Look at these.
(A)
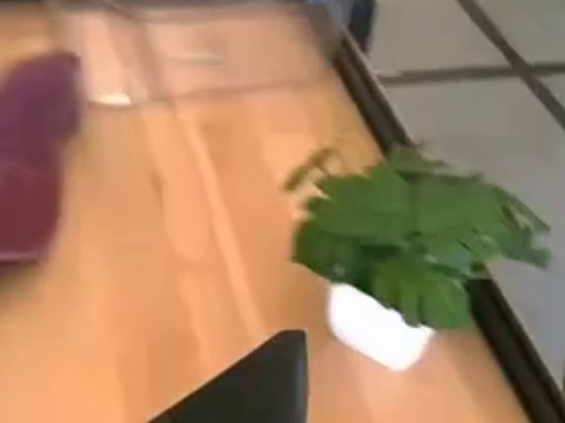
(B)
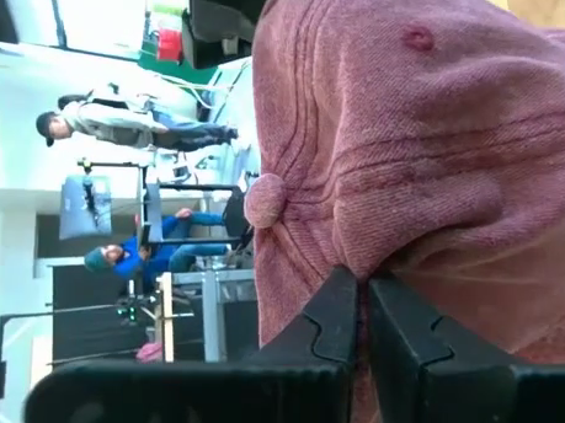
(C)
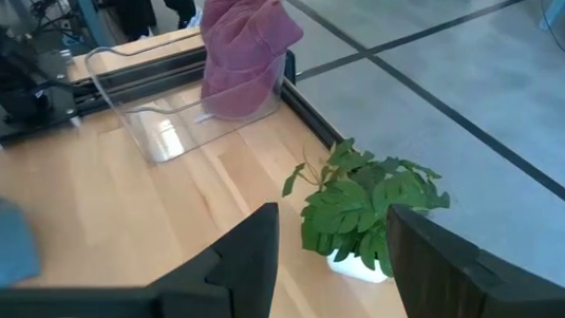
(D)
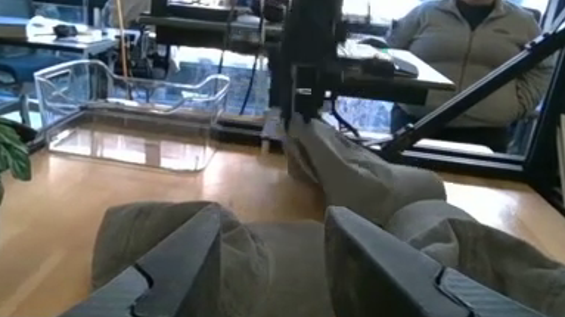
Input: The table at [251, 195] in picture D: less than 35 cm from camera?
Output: No.
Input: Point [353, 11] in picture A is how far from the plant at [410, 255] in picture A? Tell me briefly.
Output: Roughly 40.1 cm.
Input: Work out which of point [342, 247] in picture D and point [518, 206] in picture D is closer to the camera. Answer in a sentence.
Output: The nearer one is point [342, 247] in picture D.
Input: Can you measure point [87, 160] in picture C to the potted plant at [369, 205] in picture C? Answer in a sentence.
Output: It comes to 42.1 cm.
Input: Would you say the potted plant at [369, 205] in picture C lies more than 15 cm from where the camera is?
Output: Yes.
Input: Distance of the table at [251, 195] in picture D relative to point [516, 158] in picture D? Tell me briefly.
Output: Around 46.9 cm, point to point.
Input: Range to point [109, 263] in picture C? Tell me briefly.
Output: Approximately 40.1 cm.
